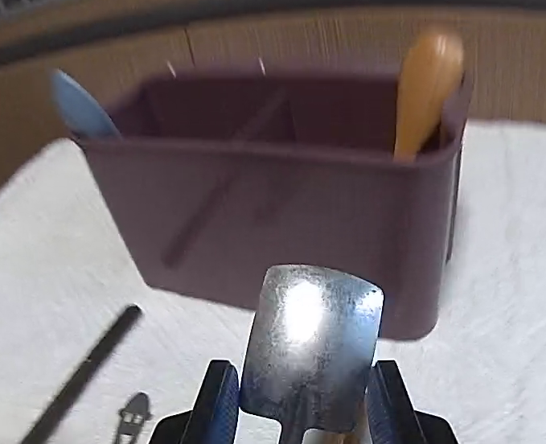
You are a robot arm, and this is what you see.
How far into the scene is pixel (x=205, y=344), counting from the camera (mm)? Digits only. 252
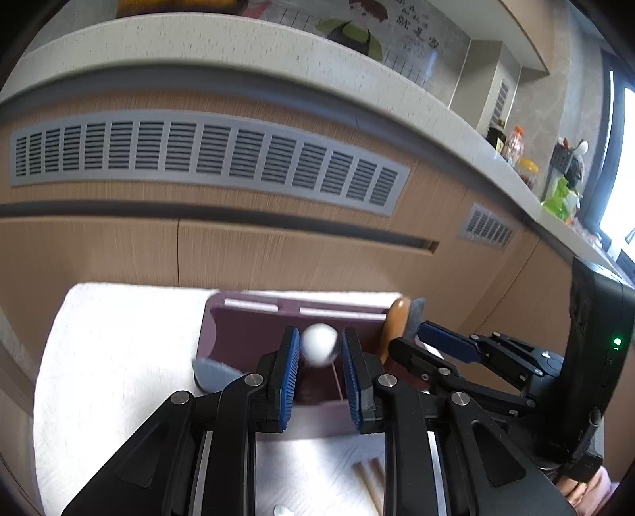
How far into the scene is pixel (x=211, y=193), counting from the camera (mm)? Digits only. 251
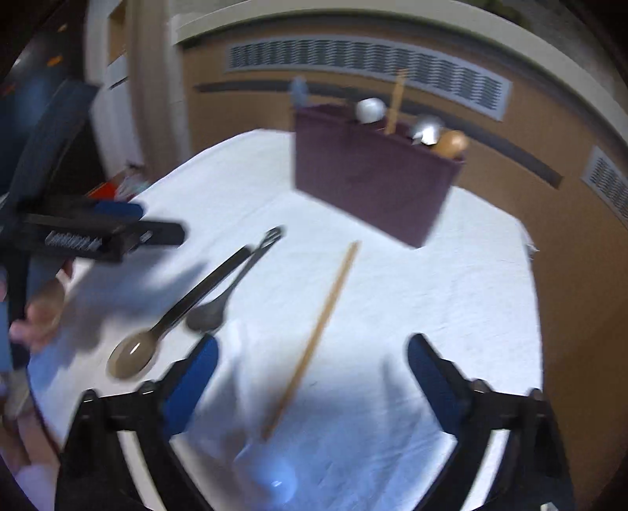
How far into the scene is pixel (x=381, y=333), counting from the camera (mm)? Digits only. 171
